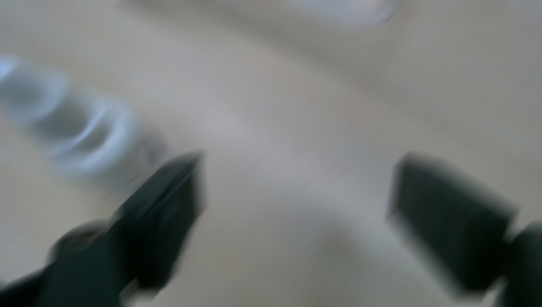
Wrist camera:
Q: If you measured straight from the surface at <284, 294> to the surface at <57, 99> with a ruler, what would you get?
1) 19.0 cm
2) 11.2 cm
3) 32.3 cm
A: 2
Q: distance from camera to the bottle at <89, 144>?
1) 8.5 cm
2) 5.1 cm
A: 1
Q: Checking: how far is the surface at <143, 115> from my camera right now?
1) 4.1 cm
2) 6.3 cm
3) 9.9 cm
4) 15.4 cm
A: 4
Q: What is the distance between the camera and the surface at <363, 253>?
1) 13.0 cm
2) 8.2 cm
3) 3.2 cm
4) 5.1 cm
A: 1
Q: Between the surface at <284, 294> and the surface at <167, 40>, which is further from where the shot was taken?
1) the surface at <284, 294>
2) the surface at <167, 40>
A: 2
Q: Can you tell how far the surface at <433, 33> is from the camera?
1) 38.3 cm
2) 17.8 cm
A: 2
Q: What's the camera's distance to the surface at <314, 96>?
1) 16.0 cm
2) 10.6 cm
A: 1
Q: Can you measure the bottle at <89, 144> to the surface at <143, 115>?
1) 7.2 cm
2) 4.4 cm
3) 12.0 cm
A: 1
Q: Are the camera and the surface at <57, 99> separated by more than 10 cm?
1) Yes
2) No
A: 2
